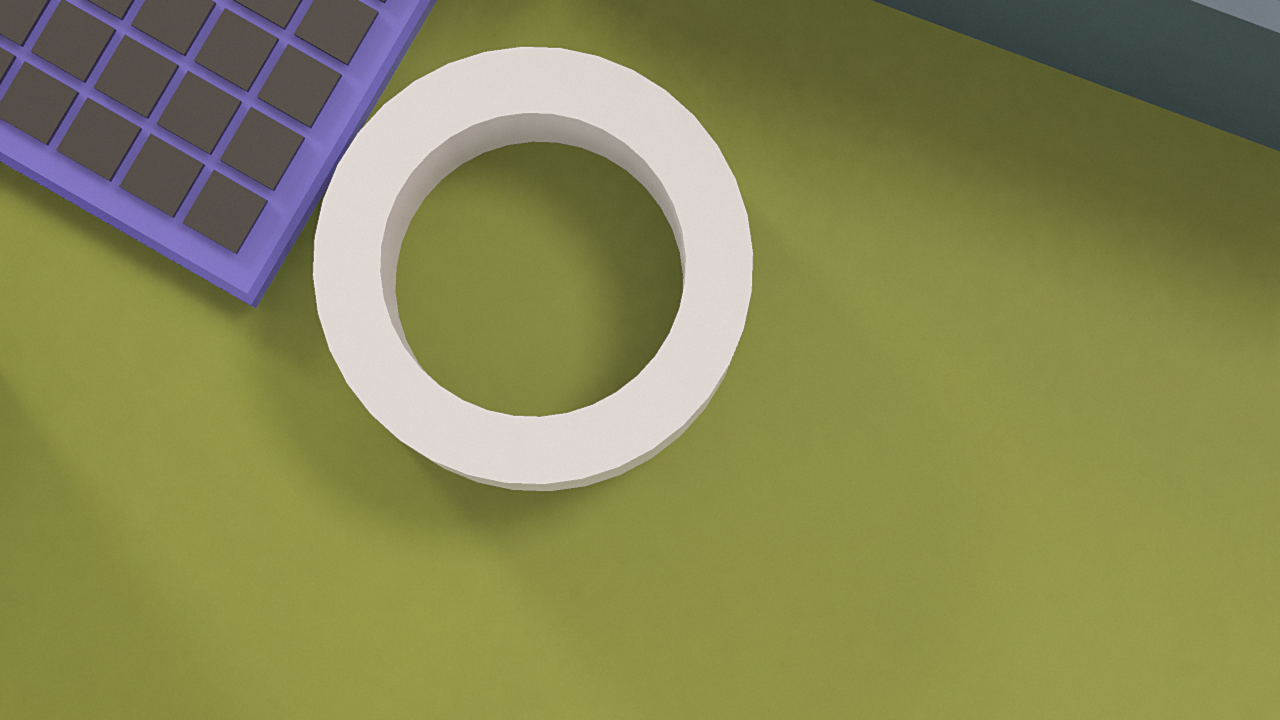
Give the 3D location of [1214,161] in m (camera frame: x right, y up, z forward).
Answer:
(0.152, 0.053, 0.816)

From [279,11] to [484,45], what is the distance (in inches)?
2.18

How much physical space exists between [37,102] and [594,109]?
0.15 meters

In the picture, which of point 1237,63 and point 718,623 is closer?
point 1237,63

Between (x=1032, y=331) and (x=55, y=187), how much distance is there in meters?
0.26

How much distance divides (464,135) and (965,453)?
0.16 meters

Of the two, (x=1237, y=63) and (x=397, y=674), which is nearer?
(x=1237, y=63)

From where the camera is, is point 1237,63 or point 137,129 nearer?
point 1237,63

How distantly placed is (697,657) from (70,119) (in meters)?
0.21

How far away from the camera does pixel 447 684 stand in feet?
2.64

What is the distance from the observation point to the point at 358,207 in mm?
766

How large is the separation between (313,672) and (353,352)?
9.4cm

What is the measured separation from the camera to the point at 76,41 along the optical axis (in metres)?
0.80

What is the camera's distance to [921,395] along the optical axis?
811 millimetres

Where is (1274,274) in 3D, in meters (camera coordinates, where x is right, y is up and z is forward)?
(0.167, 0.023, 0.813)

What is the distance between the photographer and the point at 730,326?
764mm

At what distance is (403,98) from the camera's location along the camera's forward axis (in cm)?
76.8

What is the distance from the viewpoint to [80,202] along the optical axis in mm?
802

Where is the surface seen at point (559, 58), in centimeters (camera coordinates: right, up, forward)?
(-2.0, 7.5, 76.9)

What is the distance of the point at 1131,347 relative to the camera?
812mm

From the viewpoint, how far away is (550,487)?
0.79 m
